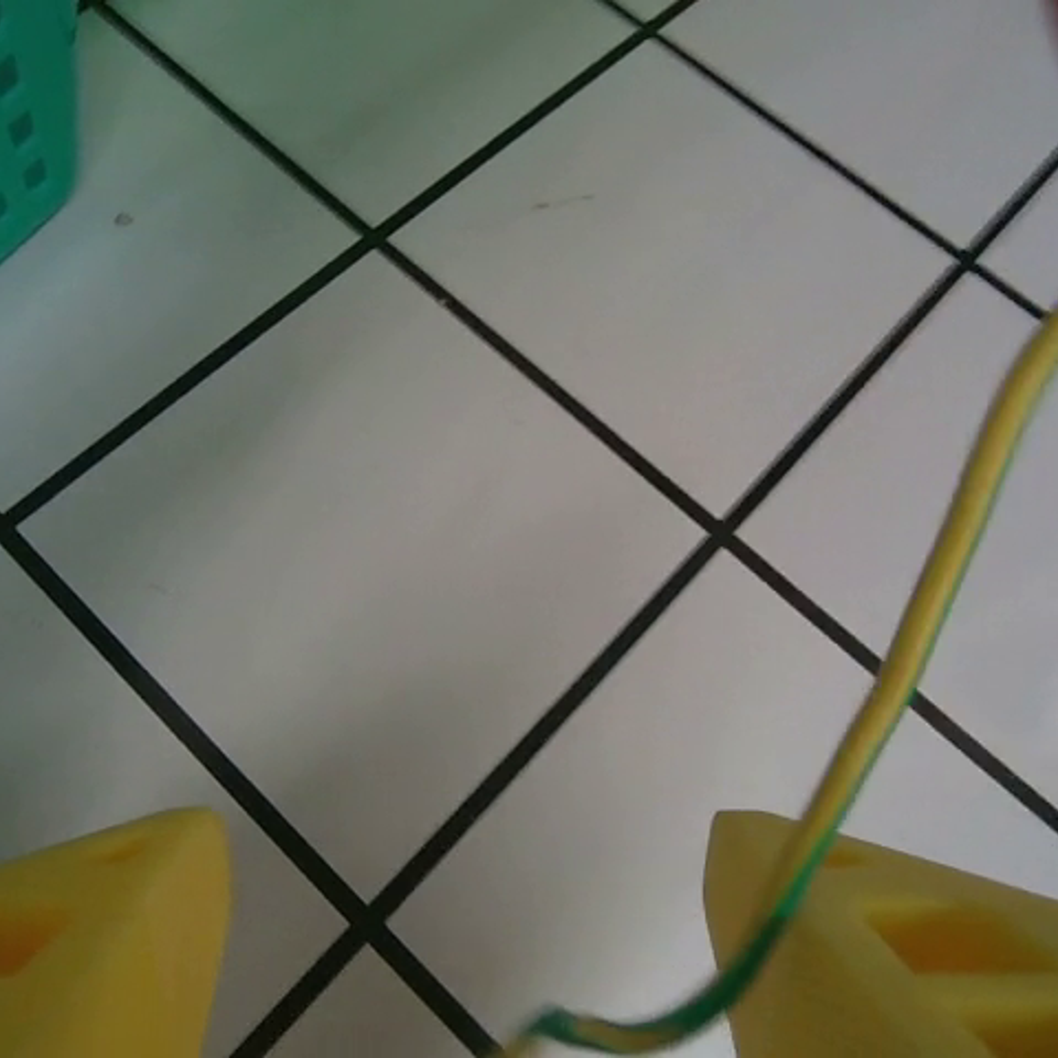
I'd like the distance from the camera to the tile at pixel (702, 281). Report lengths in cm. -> 20 cm
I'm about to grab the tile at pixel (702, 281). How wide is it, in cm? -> 9 cm
